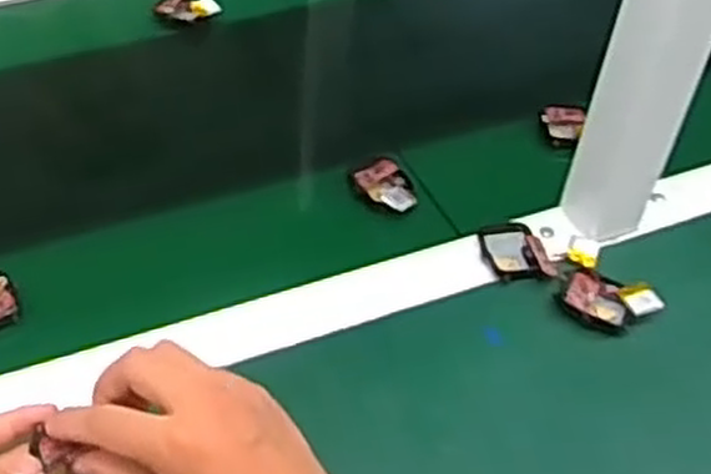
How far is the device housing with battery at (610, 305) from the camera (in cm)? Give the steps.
Edge pixels: (559, 284), (663, 310)
Actual size ≈ 6.8 cm
Size in the image = √((663 − 559)² + (310 − 284)²) = 107 px
Focal length ≈ 960 px
Distance = focal length × actual size / size in the image = 960 × 6.8 / 107 = 61.0 cm
